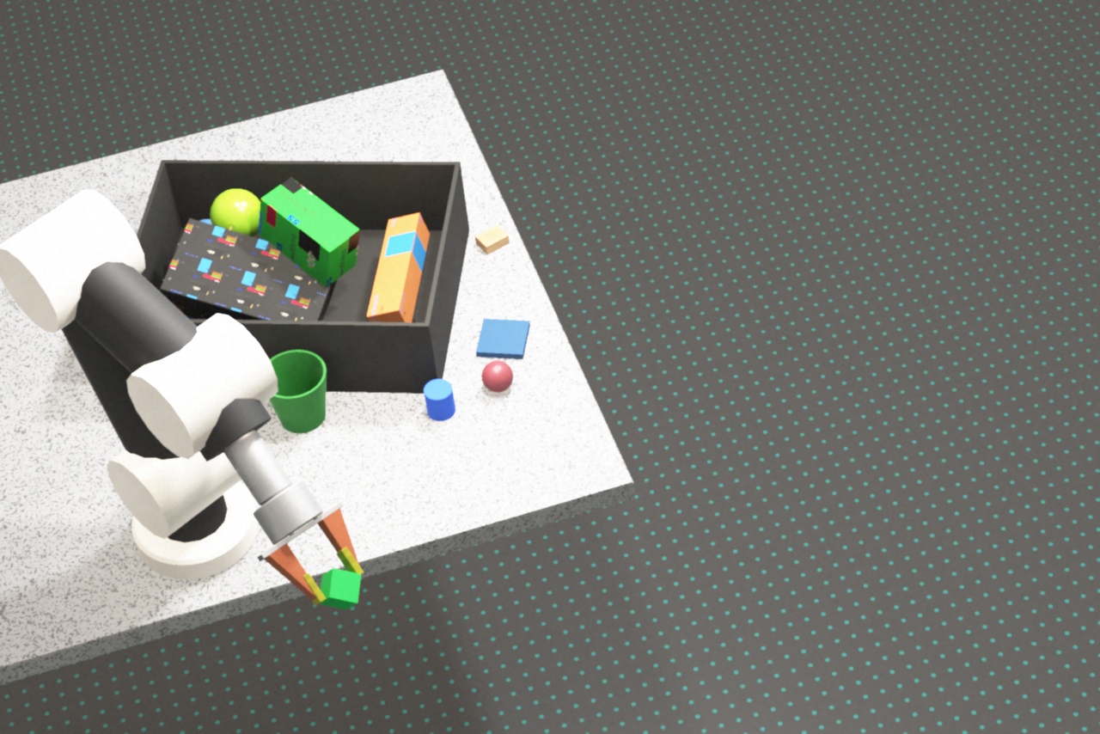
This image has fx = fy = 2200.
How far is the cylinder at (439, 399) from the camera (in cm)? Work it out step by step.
Physical size ~ 5.2 cm
Edge pixels: (436, 379), (443, 420)
Apparent size = sqrt((443 - 436)**2 + (420 - 379)**2) = 42 px
Depth = focal length * physical size / apparent size = 2200 * 5.2 / 42 = 272.4 cm
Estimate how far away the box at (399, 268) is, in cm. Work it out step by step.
Physical size ~ 5.5 cm
Edge pixels: (379, 264), (421, 273)
Apparent size = sqrt((421 - 379)**2 + (273 - 264)**2) = 43 px
Depth = focal length * physical size / apparent size = 2200 * 5.5 / 43 = 281.4 cm
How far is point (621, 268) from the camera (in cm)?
391.7
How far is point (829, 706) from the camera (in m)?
3.239
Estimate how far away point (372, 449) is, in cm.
267.6
